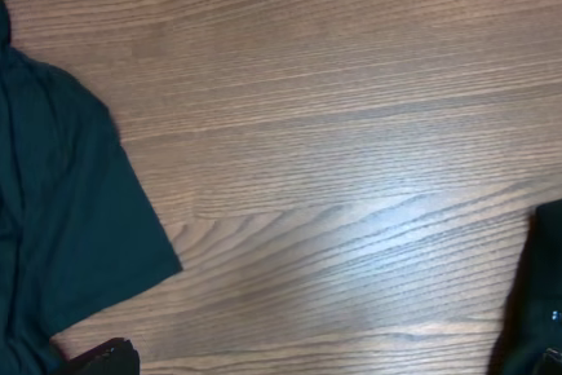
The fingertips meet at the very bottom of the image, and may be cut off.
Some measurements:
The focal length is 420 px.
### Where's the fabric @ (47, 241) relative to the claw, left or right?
Looks like left.

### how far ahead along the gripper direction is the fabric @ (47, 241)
Something like 26 centimetres.

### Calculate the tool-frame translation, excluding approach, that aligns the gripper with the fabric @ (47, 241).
Shift 27 centimetres left and 12 centimetres down.

